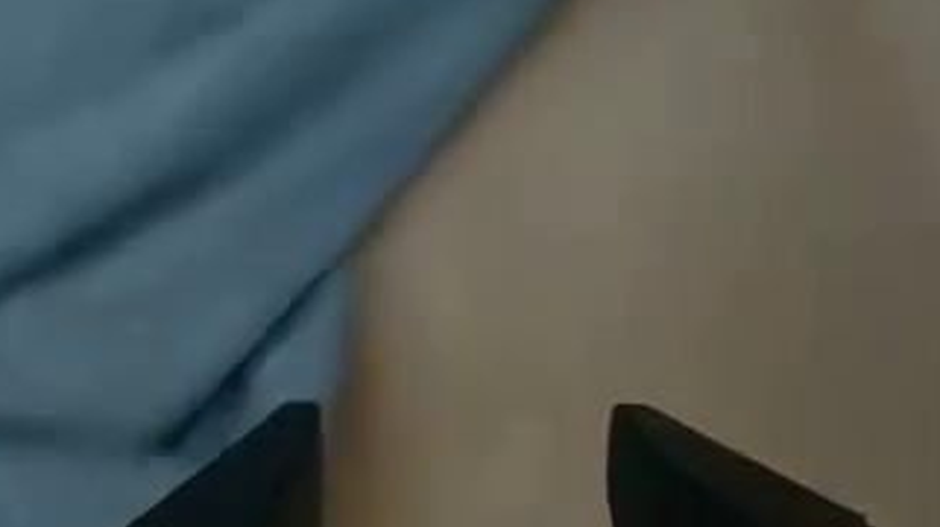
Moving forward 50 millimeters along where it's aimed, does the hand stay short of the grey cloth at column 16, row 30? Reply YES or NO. YES
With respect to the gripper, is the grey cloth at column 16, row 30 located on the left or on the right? left
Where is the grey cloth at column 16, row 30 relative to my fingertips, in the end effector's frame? left by 88 millimeters, up by 39 millimeters and forward by 105 millimeters
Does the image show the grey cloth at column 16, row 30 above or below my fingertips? above
